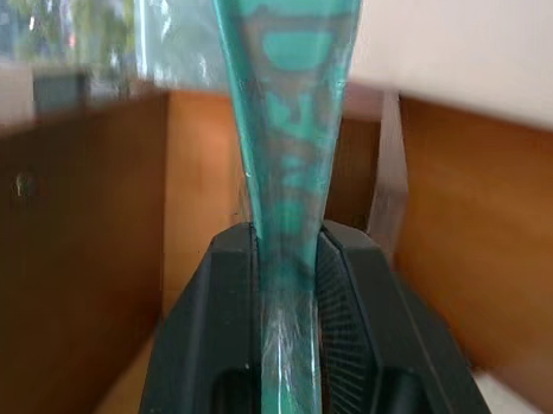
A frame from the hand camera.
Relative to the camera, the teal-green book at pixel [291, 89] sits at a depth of 91 millimeters.
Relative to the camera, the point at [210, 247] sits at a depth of 82 millimeters.
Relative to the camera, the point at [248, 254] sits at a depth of 78 millimeters.
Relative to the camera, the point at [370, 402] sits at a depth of 64 millimeters.
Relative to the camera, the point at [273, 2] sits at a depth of 91 millimeters.
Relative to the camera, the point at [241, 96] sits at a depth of 92 millimeters.
